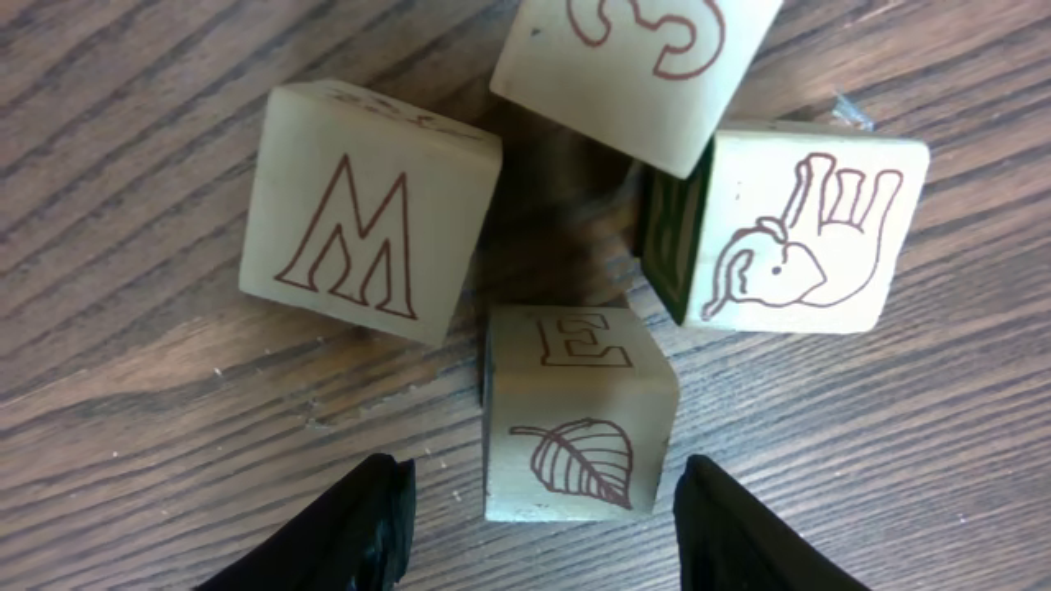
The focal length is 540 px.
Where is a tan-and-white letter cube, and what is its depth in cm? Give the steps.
Location: (378, 171)
Edge pixels: (256, 176), (475, 238)
Size in pixels = sqrt((475 - 256)^2 + (238 - 176)^2) = 228 px
True size: about 3.0 cm
Distance from the camera = focal length * true size / size in pixels = 540 * 3.0 / 228 = 7.1 cm
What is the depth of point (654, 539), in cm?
13.8
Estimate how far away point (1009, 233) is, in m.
0.109
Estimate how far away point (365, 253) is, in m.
0.074
